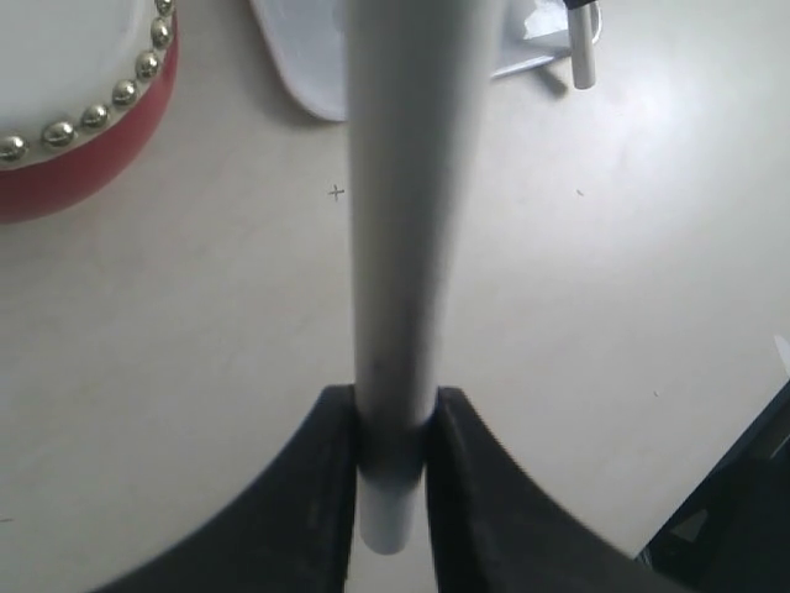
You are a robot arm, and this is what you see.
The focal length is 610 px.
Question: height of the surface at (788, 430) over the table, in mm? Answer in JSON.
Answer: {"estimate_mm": 21}

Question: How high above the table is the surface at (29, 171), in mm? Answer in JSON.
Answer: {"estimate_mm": 94}

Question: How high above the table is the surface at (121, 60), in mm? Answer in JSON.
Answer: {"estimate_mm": 108}

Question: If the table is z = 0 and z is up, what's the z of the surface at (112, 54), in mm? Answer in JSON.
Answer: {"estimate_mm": 108}

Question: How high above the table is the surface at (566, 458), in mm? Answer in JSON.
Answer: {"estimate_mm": 0}

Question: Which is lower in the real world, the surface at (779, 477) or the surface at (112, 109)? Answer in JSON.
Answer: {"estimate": "surface at (779, 477)"}

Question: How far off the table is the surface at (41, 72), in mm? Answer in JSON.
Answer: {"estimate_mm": 107}

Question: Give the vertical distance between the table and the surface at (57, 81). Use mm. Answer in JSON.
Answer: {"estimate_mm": 108}

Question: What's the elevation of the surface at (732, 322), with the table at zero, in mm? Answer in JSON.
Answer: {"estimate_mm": 0}

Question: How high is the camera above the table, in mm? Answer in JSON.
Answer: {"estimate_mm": 301}

